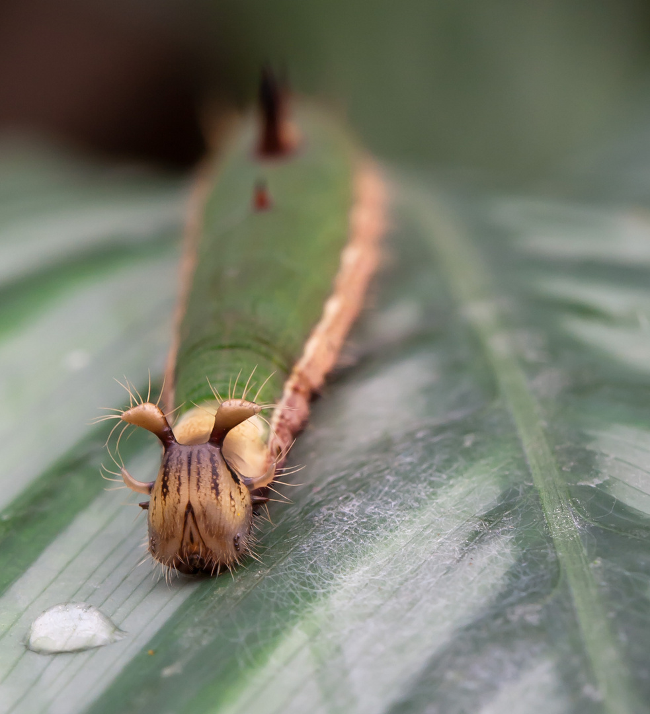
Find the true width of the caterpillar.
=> About 1.1 cm
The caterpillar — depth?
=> About 6.6 cm
